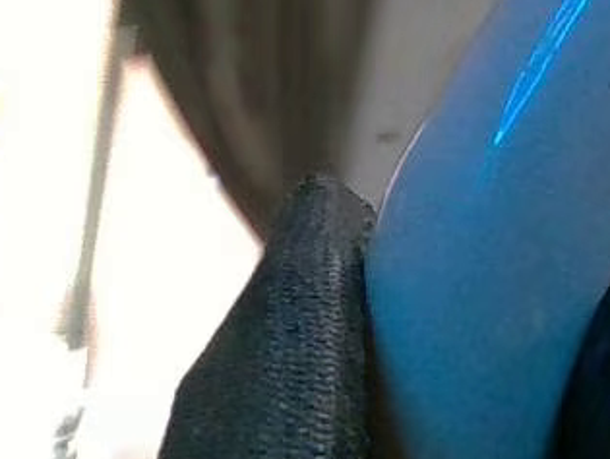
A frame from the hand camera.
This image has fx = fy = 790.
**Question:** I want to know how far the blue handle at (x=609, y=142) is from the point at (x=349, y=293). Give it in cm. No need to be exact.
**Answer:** 3 cm

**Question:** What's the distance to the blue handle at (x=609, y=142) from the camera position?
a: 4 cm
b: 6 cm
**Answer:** b

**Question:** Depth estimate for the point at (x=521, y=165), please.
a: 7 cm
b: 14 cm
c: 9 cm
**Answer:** a

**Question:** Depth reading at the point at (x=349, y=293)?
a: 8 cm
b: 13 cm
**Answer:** a

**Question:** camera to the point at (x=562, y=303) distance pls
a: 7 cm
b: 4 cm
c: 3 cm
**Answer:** a

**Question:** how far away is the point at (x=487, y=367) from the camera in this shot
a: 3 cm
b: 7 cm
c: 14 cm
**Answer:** b

